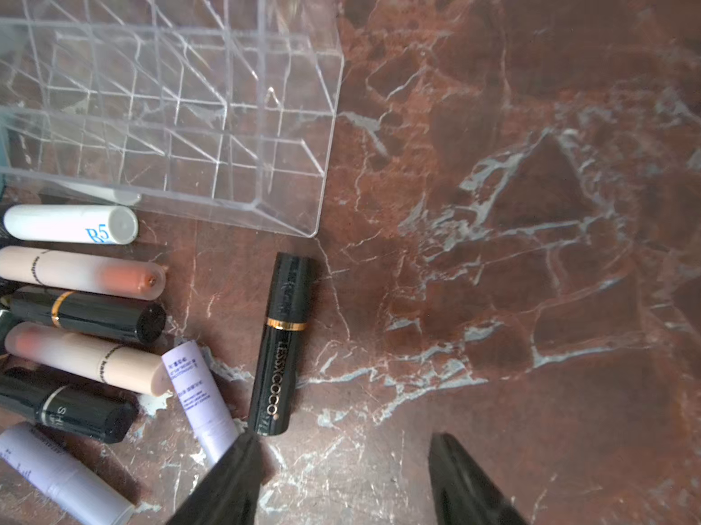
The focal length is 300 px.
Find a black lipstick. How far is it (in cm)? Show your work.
Pixel: (288, 305)
Endpoints: (261, 341), (300, 348)
Apparent size = sqrt((300 - 261)^2 + (348 - 341)^2) = 40 px
Physical size: about 1.8 cm
Depth = focal length * physical size / apparent size = 300 * 1.8 / 40 = 13.5 cm
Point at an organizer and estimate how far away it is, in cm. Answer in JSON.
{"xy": [162, 106], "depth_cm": 16.6}
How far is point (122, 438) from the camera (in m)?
0.165
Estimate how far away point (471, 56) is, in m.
0.145
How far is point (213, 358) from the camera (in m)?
0.166
